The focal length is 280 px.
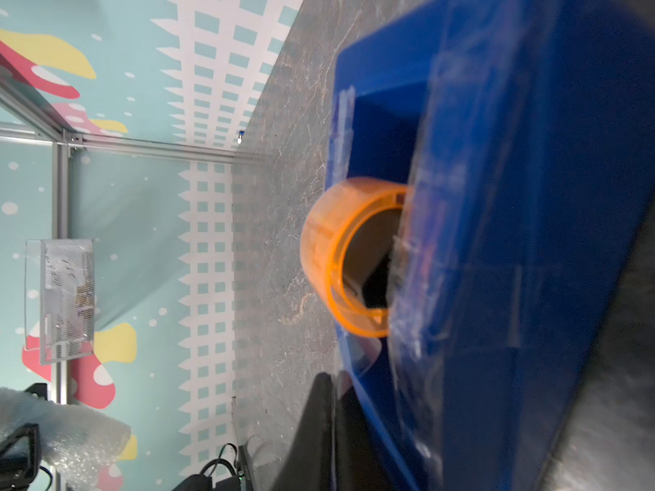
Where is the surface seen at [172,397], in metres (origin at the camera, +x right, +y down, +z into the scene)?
(-0.456, 0.415, 0.832)

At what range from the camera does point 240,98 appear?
1.858ft

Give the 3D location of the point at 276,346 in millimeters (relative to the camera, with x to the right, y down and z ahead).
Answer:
(-74, 134, 401)

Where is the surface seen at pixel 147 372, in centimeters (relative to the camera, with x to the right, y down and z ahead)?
(-51.1, 33.5, 80.6)

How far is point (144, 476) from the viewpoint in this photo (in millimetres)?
808

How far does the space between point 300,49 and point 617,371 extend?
337mm

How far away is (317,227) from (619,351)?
0.291 ft

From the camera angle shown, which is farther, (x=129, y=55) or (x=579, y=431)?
(x=129, y=55)

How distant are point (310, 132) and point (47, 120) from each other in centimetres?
71.8

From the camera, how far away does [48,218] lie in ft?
2.381

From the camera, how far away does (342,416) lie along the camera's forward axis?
7.2cm

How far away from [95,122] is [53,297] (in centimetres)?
38.7

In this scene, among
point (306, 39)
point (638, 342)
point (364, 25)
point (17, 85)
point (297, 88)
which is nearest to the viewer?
point (638, 342)

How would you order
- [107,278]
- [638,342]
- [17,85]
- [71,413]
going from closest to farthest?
[638,342]
[71,413]
[17,85]
[107,278]

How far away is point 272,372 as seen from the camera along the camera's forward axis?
422 millimetres

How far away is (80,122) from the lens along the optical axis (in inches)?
26.47

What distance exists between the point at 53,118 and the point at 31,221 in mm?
257

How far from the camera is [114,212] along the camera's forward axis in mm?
778

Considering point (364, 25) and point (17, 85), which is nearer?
point (364, 25)

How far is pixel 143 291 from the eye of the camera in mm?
803

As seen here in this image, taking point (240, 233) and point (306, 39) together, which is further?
point (240, 233)

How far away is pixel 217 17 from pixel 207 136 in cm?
44.3

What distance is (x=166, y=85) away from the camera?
520 millimetres
